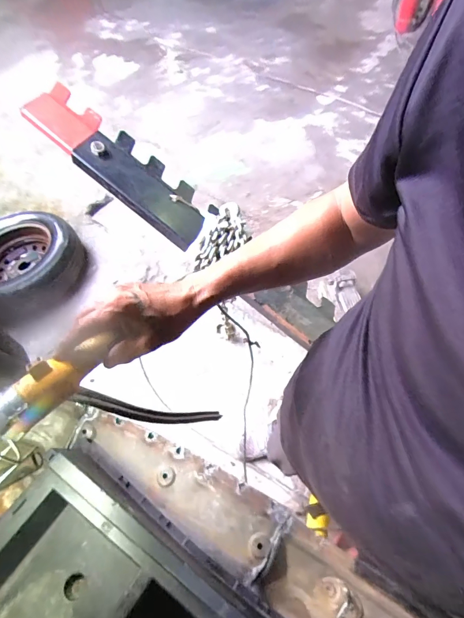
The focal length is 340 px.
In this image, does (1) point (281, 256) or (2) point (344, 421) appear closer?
(2) point (344, 421)

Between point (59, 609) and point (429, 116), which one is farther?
point (59, 609)

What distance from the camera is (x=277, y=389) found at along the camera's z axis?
134.0 cm

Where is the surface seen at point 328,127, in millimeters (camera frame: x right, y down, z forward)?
(640, -1201, 2249)

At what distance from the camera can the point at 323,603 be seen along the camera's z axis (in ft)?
1.542

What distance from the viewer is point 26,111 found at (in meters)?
0.961

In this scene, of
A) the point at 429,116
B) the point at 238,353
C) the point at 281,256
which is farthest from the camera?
the point at 238,353

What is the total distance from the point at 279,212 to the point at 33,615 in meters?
1.792

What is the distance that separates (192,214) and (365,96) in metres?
1.989

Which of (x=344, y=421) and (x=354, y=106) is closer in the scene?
(x=344, y=421)

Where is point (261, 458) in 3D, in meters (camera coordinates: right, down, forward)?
(0.103, 0.519, 1.181)

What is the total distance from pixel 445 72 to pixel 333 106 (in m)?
2.539

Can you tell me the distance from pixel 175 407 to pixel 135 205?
0.947 m

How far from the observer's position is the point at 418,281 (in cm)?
21.0

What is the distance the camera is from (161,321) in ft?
1.170

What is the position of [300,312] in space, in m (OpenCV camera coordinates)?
(0.214, 0.012, 1.056)

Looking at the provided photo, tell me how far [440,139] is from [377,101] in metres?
2.582

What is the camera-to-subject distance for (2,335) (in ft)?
4.921

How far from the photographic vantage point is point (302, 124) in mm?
2219

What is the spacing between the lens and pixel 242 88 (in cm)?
246.7

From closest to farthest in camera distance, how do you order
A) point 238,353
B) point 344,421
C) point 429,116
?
point 429,116, point 344,421, point 238,353

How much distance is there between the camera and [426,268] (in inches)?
8.04

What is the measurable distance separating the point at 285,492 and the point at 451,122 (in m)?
1.192
